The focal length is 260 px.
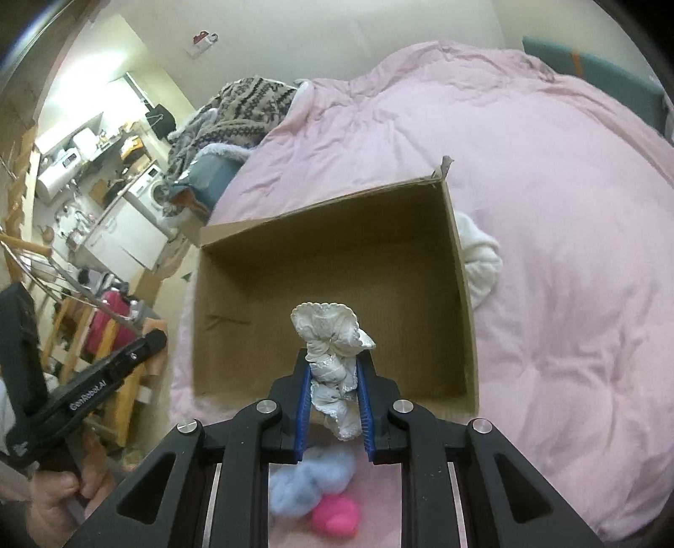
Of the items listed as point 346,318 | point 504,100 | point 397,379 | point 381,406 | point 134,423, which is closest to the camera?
point 381,406

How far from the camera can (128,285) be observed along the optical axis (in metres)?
1.768

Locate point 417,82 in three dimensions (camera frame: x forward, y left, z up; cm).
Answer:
(84.3, -37.0, 94.5)

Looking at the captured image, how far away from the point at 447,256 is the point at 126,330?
1.829 metres

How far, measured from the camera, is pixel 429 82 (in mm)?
803

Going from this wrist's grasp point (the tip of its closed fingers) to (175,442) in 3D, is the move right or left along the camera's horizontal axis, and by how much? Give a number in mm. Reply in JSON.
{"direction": "left", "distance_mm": 48}

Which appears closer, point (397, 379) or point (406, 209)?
point (406, 209)

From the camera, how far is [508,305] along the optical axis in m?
0.245

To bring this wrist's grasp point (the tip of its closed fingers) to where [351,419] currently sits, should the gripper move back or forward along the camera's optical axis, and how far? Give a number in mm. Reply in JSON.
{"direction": "back", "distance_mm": 26}

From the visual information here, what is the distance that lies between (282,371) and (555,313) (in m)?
0.338

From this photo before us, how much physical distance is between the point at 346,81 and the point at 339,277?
141.9 cm

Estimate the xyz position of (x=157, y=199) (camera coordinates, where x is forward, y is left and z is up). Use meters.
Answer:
(2.267, 1.991, 1.041)

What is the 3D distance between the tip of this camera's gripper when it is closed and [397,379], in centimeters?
15.4

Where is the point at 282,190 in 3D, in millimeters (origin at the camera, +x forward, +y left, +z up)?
(581, 127, 244)

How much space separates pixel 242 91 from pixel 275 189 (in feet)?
2.004

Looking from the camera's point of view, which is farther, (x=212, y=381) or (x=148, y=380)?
(x=148, y=380)

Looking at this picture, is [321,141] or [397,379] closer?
[397,379]

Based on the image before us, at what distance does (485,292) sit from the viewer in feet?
0.849

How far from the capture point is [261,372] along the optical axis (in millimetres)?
332

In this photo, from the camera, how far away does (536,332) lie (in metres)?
0.216

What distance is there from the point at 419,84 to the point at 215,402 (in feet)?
4.206

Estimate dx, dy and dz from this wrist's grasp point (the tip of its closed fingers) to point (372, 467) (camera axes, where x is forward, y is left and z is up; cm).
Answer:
(8.1, -3.5, -13.5)

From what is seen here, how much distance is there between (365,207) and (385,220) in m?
0.031

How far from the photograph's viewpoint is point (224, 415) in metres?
0.309

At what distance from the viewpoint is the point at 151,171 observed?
2.207 meters

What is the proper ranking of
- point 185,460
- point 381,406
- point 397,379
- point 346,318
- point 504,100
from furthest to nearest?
point 504,100, point 397,379, point 346,318, point 381,406, point 185,460

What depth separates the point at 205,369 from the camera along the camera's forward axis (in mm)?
270
